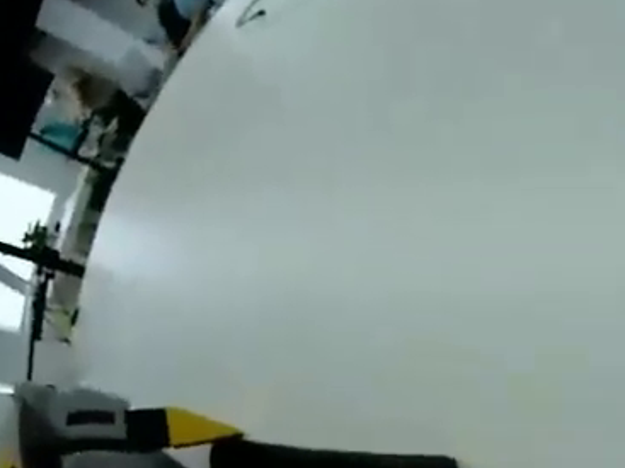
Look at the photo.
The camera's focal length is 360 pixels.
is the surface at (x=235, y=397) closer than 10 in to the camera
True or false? true
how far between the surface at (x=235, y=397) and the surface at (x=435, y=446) 5.1 in
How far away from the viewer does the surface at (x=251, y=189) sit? 10.9 in
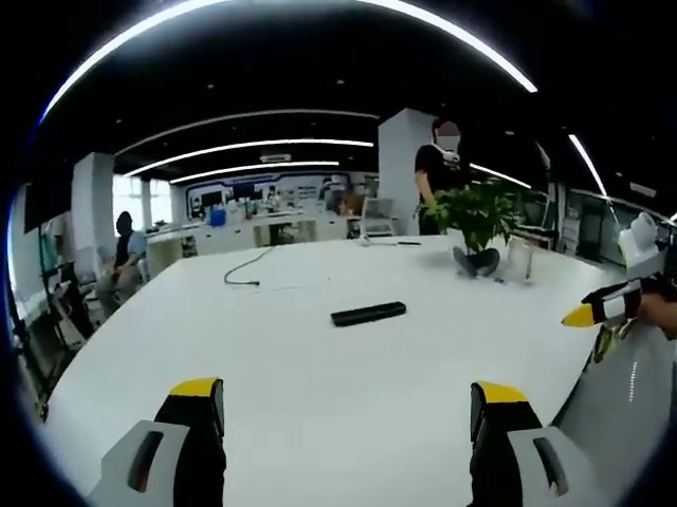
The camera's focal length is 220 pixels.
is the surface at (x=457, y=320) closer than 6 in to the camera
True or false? false
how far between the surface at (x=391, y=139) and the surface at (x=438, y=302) 127.2 in
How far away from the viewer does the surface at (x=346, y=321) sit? 15.6 in
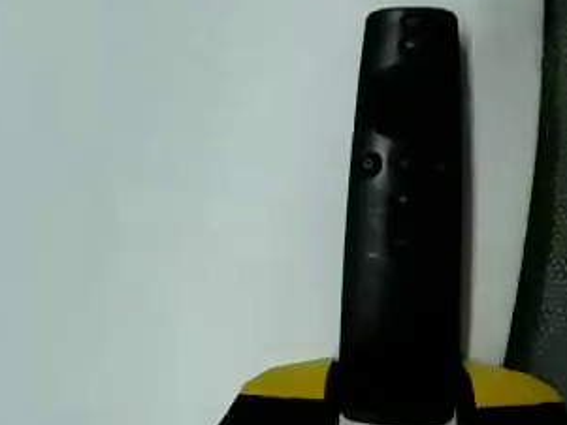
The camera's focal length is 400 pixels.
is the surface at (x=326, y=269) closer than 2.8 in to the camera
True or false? false
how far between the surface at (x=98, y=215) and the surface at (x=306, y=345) 4.6 in
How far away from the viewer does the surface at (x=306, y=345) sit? 5.4 in
